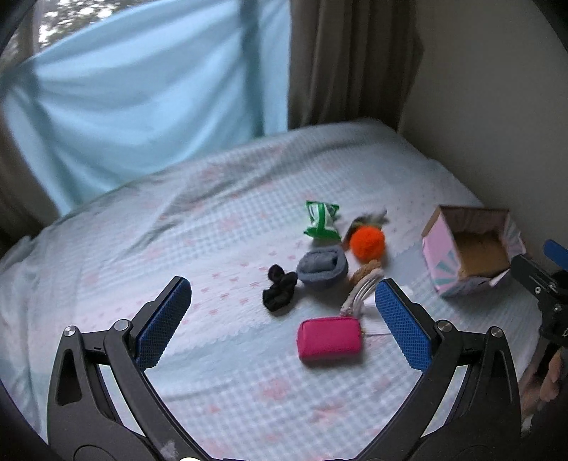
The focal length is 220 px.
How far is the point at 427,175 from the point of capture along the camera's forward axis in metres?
0.593

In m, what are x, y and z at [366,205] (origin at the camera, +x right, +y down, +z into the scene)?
(0.201, -0.039, 0.507)

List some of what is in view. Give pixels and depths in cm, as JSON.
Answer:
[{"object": "orange pompom", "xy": [367, 242], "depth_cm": 40.6}, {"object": "rolled grey sock", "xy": [321, 267], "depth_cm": 34.8}, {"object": "black scrunchie", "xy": [279, 293], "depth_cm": 36.3}, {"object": "pink pouch", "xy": [330, 339], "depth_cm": 29.2}, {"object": "green packet", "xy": [321, 220], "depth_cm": 44.5}, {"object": "open pink box", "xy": [471, 248], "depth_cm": 39.8}]

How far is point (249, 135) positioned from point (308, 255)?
26.15 inches

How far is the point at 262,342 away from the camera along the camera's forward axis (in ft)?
1.049

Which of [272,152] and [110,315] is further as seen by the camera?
[272,152]

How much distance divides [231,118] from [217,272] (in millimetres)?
620

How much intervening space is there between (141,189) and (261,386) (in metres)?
0.601

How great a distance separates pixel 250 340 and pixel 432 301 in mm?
353

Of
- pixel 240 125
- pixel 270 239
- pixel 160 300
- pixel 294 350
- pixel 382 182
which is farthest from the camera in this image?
pixel 240 125

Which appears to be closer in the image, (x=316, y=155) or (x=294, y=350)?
(x=294, y=350)

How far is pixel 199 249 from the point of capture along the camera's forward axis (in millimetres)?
436

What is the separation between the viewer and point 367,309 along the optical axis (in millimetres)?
346

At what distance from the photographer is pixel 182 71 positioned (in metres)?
0.547

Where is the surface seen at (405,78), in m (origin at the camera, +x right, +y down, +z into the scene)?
(0.519, -0.614, 0.679)

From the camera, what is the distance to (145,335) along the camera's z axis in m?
0.063

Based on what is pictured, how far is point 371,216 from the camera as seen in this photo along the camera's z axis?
0.476 meters

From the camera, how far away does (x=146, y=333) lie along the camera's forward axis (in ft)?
0.211
